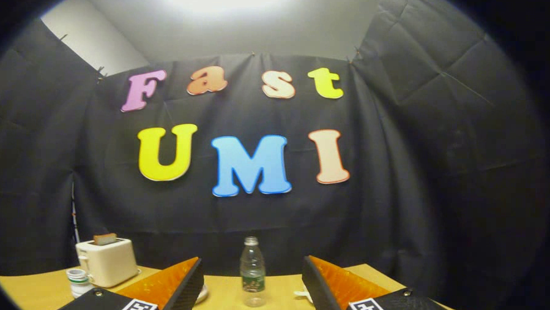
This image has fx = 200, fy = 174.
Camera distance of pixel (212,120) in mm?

950

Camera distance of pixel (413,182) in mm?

714

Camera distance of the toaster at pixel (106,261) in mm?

343

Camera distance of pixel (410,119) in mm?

731

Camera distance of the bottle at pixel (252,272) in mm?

381

